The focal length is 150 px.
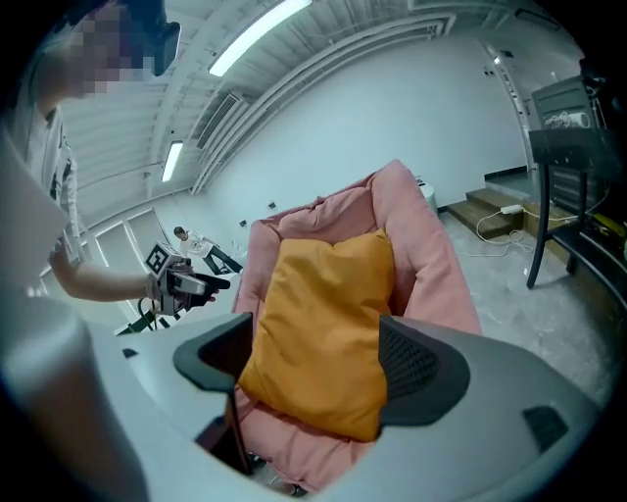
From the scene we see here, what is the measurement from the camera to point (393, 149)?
1.664m

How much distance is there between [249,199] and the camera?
3.139 m

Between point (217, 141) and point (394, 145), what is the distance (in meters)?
2.976

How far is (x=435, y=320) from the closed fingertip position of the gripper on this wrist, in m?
0.246

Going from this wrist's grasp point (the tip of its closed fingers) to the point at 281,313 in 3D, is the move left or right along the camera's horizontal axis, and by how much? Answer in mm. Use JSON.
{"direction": "left", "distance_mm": 68}

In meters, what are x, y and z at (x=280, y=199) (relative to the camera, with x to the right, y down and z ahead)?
(-0.619, -0.897, 2.795)

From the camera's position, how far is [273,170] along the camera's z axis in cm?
255.5

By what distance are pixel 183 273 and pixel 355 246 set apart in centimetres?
41.3

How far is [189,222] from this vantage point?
3.255 metres

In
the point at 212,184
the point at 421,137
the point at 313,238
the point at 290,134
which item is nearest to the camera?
the point at 313,238

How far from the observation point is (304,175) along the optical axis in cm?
237.2

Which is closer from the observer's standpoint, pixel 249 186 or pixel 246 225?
pixel 249 186

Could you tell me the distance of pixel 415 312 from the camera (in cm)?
23.5

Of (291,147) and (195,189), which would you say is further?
(195,189)

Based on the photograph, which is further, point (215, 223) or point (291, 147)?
point (215, 223)

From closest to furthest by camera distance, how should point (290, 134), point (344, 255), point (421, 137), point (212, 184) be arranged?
point (344, 255) → point (421, 137) → point (290, 134) → point (212, 184)

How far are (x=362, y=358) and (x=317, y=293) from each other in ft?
0.558

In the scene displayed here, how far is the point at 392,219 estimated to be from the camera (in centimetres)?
34.3

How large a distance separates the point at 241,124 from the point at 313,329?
292.9cm

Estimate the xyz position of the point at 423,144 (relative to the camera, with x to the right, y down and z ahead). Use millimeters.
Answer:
(1492, -1342, 1455)

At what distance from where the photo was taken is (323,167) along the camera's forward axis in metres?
2.180

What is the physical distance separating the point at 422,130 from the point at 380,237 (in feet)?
7.264

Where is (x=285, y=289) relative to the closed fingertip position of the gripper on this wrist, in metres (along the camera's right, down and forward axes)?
(-0.063, 0.066, 0.271)

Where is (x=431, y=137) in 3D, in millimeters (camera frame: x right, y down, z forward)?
(1582, -1421, 1362)

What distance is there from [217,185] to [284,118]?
2586mm

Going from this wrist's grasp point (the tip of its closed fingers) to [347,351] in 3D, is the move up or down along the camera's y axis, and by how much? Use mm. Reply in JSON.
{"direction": "down", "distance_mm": 160}

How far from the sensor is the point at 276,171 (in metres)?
2.537
